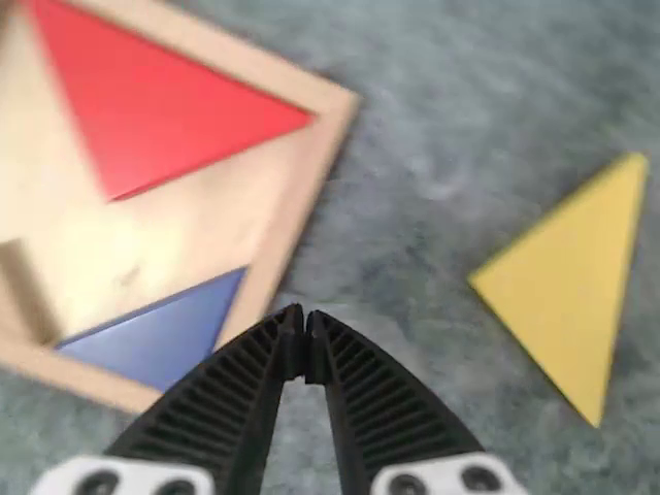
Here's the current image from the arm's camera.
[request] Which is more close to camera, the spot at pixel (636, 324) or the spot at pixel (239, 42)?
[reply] The spot at pixel (239, 42)
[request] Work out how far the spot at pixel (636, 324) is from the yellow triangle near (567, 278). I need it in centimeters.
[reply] 3.5 cm
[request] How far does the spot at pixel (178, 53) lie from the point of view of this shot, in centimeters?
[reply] 14.6 cm
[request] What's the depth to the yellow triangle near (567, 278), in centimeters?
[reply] 15.9 cm
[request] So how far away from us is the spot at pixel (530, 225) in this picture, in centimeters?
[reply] 16.3 cm
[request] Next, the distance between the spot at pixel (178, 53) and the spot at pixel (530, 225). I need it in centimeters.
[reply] 13.0 cm
